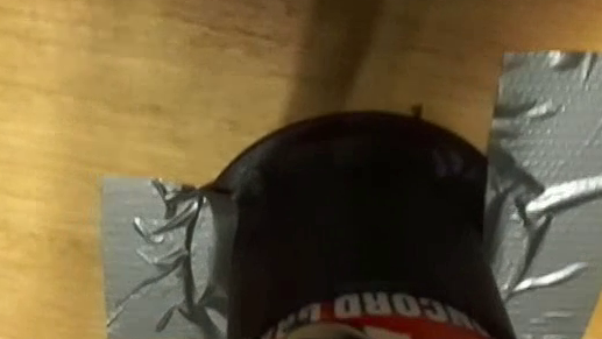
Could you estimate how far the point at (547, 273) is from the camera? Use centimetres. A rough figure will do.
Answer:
29 centimetres
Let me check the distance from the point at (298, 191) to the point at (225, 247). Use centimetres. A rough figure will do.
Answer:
5 centimetres
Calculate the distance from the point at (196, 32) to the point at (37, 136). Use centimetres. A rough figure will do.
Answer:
6 centimetres
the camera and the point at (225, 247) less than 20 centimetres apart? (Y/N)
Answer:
N
